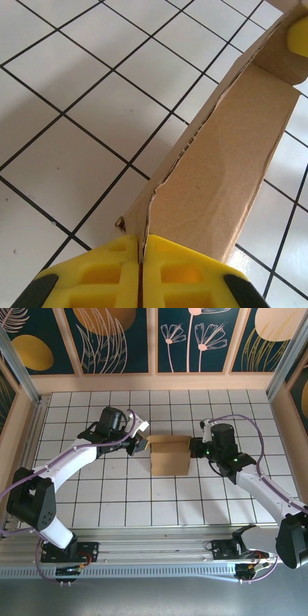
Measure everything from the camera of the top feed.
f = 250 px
the cardboard @ x=232, y=167 lateral offset:
5.1 cm to the right
